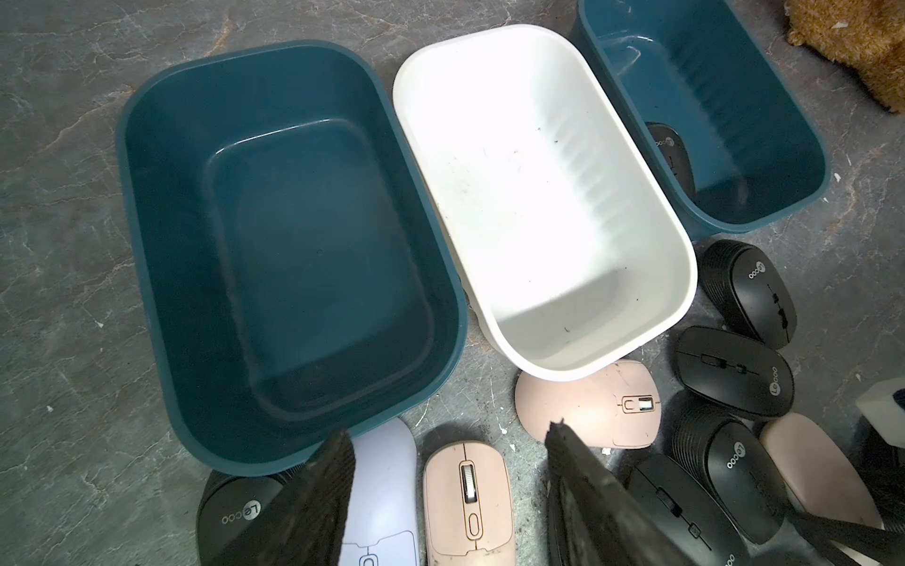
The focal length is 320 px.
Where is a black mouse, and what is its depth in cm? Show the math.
Pixel: (740, 374)
Endpoints: (721, 405), (749, 338)
Apparent span = sqrt((749 - 721)^2 + (405 - 338)^2) = 73 px
Actual span ≈ 5.7 cm
Depth = focal length * actual span / apparent span = 320 * 5.7 / 73 = 25.0 cm
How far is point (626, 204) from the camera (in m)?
0.257
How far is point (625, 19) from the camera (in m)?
0.347
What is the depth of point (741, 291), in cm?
26.9
